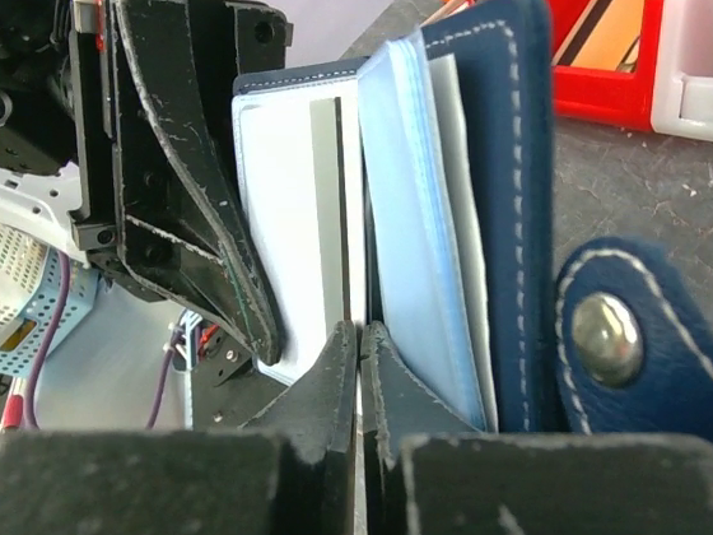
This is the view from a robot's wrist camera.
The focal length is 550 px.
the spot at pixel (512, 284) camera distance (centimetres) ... 10
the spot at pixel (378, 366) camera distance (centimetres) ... 11
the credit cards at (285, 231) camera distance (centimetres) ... 16
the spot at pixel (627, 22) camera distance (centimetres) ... 35
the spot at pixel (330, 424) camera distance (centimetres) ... 8
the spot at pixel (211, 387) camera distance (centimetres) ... 49
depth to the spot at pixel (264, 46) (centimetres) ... 20
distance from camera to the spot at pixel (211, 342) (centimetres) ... 52
